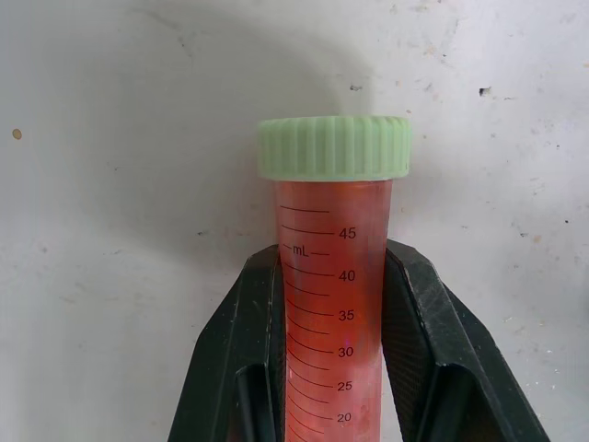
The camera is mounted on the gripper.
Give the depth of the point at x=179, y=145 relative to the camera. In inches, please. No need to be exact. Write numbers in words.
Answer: Four inches.
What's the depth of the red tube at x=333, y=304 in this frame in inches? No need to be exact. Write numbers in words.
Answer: Three inches.
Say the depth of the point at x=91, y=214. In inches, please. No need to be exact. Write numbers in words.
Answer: Four inches.
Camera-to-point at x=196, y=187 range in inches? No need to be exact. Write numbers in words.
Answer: Four inches.
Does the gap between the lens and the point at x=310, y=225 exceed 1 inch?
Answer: Yes.
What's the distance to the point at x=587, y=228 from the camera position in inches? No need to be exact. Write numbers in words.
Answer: Four inches.
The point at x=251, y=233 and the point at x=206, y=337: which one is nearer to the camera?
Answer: The point at x=206, y=337.
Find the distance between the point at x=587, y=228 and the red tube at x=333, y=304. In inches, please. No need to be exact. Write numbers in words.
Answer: Three inches.
